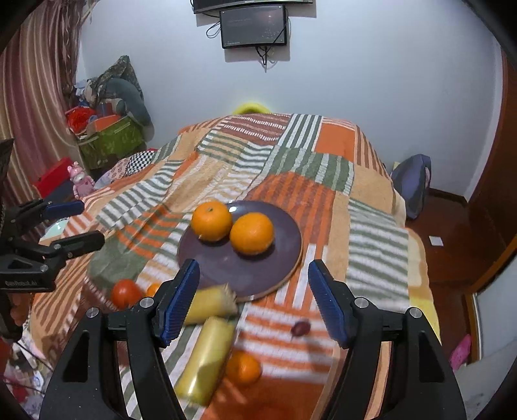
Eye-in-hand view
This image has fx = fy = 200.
Estimate the large orange @ [210, 222]'s real width, not how big it looks in the image. Tell me briefly.

Something like 2.5 in.

What distance separates the tomato @ [126, 293] from the camera? Tell me briefly.

Estimated at 8.4 in.

Range to the purple plate? Answer in a sentence.

The camera is 10.5 in from the purple plate.

